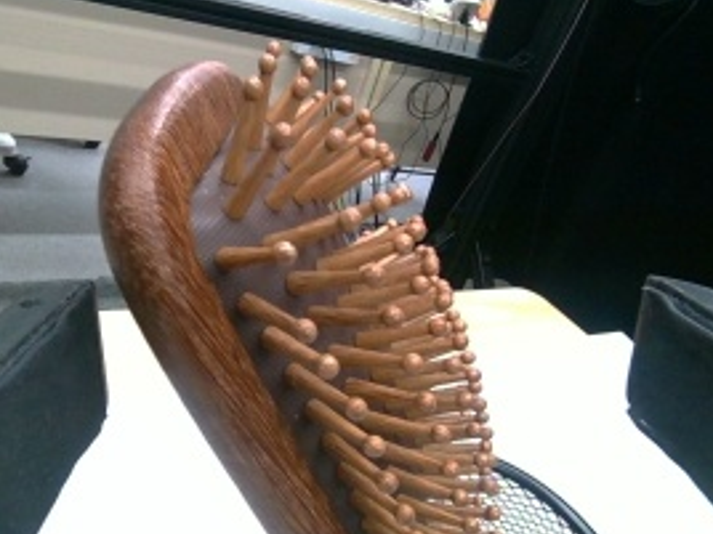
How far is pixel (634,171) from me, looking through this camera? About 4.4 ft
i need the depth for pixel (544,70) About 4.1 ft
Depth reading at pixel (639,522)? About 1.1 ft
